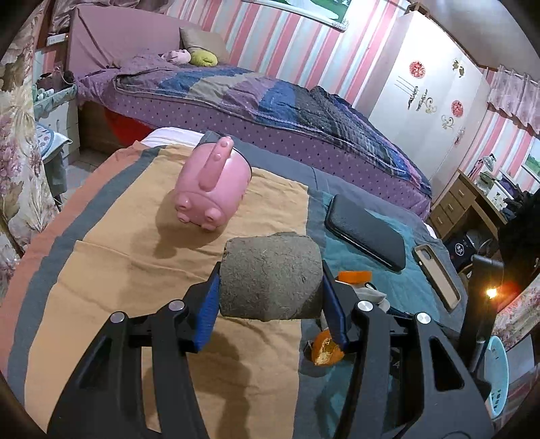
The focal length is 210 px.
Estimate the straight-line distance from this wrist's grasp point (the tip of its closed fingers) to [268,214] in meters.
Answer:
0.136

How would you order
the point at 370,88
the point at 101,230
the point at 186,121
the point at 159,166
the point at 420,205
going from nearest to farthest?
the point at 101,230
the point at 159,166
the point at 186,121
the point at 420,205
the point at 370,88

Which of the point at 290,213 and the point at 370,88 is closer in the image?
the point at 290,213

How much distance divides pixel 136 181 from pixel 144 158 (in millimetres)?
54

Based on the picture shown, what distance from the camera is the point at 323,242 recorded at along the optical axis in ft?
0.857

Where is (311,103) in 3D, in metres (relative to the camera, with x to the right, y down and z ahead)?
(0.248, -0.657, 1.094)

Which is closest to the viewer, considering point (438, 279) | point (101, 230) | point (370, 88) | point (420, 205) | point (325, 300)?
point (325, 300)

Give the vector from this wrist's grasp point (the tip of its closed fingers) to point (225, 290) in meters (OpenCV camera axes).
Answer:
(-0.022, 0.003, -0.033)

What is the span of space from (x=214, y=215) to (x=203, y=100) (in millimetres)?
716

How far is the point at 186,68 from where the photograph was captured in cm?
100.7

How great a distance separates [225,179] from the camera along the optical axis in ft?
0.627

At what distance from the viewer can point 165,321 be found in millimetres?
60

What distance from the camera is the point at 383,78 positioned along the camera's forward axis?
5.462ft

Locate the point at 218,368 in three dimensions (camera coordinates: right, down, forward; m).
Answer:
(-0.038, 0.114, 0.121)

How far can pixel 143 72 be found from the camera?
28.49 inches

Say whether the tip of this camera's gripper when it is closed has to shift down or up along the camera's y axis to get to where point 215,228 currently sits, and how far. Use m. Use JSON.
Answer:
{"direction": "up", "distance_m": 0.021}

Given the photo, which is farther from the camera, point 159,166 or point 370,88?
point 370,88

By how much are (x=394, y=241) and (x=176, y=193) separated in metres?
0.322

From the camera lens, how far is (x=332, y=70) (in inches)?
80.87

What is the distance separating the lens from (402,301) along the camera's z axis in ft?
0.760

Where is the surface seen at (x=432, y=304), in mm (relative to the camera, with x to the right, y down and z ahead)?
(263, 144, 237)

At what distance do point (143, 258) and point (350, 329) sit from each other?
174 millimetres

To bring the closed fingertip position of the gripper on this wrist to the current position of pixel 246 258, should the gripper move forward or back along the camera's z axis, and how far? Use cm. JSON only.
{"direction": "back", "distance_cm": 2.7}

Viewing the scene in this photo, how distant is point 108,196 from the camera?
0.620 ft

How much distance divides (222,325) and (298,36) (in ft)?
9.309

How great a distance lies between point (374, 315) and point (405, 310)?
238 millimetres

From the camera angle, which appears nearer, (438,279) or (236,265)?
(236,265)
